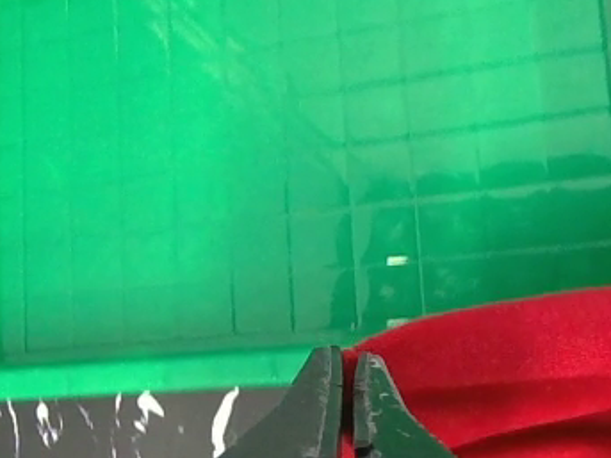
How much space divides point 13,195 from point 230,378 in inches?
7.16

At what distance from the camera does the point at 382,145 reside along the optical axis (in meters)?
0.30

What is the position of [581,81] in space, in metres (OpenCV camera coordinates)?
(0.111, -0.059, 0.275)

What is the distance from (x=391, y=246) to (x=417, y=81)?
7.1cm

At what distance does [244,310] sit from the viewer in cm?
30.7

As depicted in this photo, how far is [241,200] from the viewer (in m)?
0.32

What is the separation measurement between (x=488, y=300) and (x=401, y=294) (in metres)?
0.04

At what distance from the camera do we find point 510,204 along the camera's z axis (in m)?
0.28

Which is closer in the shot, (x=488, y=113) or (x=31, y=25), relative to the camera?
(x=488, y=113)

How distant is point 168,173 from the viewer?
1.085 feet

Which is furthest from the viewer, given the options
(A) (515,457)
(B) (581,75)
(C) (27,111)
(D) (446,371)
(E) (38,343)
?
(C) (27,111)

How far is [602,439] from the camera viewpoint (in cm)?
20.6

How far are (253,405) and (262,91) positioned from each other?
0.458 ft

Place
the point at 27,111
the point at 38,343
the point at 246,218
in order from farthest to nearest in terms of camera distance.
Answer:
the point at 27,111, the point at 38,343, the point at 246,218

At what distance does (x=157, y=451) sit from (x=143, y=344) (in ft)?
0.16

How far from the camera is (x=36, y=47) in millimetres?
367

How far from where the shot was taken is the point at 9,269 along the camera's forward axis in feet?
1.15

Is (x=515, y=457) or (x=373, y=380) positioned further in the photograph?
(x=515, y=457)

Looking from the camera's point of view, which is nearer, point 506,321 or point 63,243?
point 506,321

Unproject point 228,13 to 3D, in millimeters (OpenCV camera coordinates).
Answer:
(-35, -99, 333)

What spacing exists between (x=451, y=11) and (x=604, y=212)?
4.20 inches

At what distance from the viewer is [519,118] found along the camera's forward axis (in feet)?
0.92

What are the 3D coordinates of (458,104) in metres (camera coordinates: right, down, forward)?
(0.064, -0.052, 0.290)
